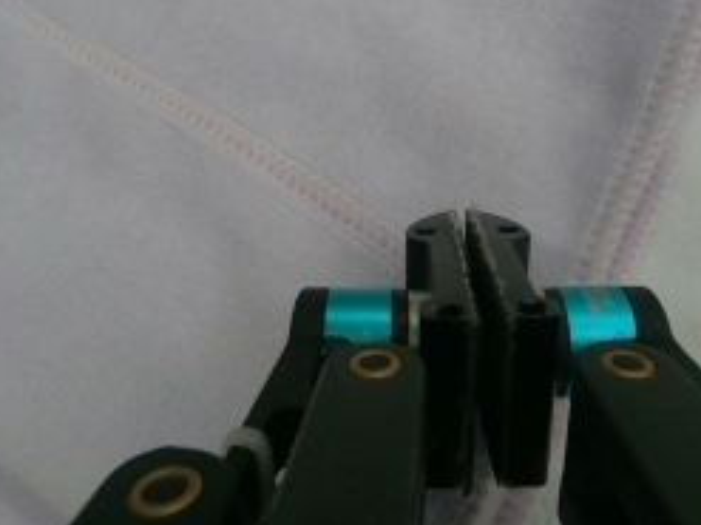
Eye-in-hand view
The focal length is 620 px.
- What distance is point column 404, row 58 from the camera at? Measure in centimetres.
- 12 cm
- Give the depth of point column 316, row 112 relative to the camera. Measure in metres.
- 0.13 m
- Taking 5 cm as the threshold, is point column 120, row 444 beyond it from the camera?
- yes
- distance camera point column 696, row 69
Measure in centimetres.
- 12 cm
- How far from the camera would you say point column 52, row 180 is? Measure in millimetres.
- 133 mm
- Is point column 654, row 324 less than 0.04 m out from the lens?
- no
